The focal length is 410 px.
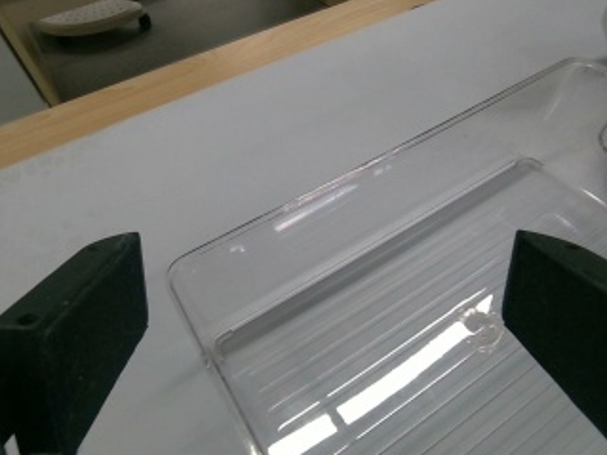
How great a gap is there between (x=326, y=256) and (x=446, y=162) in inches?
4.64

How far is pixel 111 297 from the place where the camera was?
2.99 inches

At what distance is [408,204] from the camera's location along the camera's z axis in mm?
279

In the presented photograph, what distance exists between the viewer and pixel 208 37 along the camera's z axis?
1614 millimetres

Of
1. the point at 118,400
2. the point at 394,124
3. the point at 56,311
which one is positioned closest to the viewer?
the point at 56,311

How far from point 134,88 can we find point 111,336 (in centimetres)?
38.9

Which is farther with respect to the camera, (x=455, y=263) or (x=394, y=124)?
(x=394, y=124)

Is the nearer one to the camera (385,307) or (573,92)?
(385,307)

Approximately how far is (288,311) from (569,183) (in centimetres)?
20.8

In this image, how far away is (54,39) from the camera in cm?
166.3

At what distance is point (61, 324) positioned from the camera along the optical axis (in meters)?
0.06

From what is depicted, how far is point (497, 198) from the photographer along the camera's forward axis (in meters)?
0.28

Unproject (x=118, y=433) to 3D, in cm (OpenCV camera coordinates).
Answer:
(-9.1, 10.2, 19.8)

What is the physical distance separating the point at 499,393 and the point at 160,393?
16.9cm

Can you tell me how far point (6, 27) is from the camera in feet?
3.53

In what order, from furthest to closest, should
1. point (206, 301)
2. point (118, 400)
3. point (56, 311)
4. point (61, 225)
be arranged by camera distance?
point (61, 225) → point (206, 301) → point (118, 400) → point (56, 311)

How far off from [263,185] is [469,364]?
17.1 cm

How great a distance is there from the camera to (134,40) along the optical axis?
1.63 meters

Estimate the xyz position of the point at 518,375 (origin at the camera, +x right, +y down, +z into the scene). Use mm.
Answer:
(106, 74, 210)

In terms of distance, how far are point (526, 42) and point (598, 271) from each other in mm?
394

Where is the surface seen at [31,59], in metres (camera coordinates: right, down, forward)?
(-0.794, -0.489, 1.150)

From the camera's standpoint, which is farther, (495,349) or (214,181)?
(214,181)

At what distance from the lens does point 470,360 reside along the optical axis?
0.706 feet
